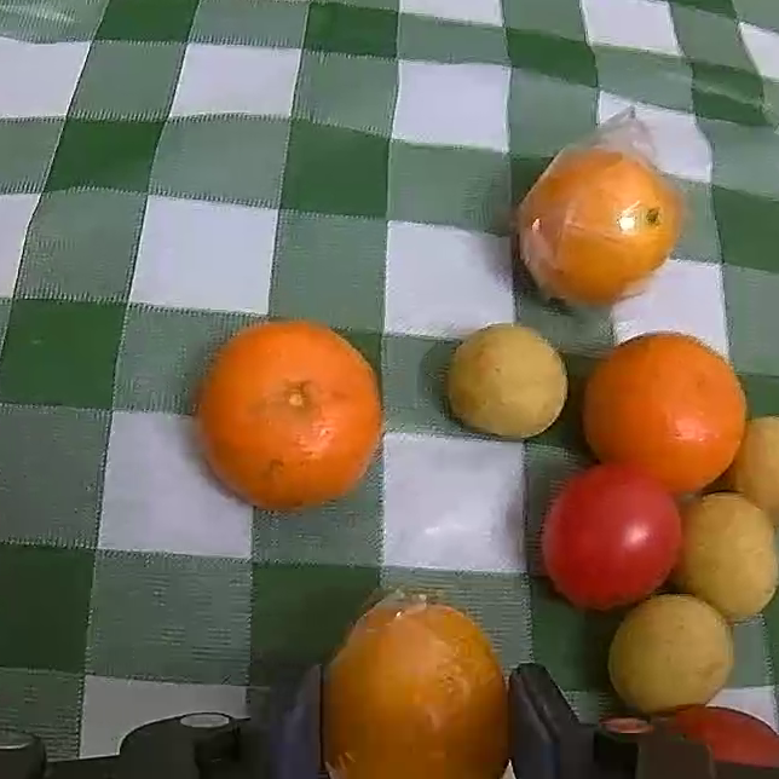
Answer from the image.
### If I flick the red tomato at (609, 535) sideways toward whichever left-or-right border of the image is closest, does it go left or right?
Right

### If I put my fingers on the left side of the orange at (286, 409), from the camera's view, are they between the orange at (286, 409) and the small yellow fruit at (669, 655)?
No

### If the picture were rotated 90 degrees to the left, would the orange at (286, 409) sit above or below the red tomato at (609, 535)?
Below

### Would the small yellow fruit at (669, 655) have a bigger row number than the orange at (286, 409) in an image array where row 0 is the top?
Yes

